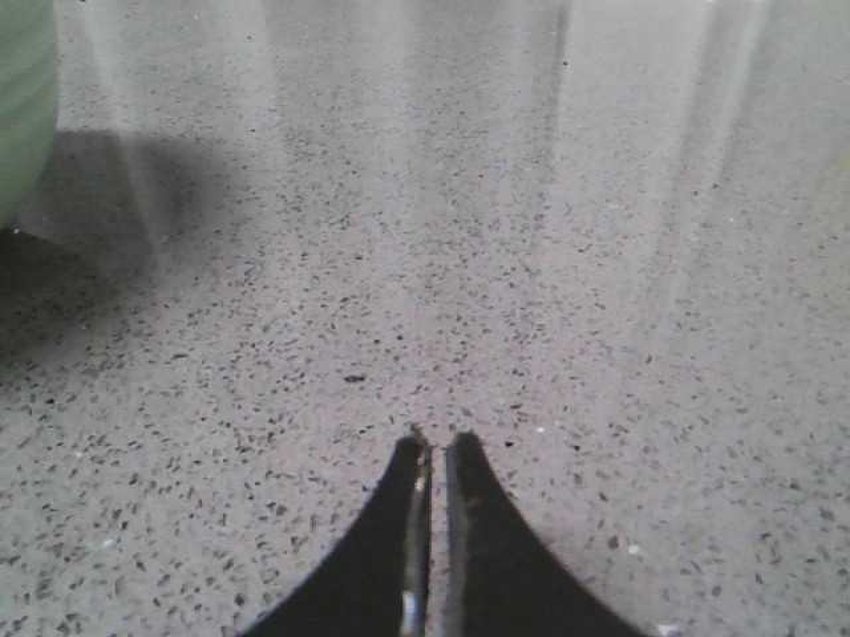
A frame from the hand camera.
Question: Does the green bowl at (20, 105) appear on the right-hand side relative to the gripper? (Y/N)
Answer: N

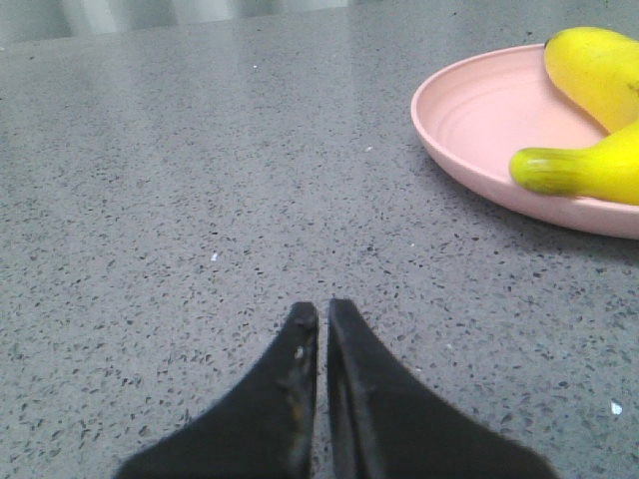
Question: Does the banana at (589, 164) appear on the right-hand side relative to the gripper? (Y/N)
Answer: Y

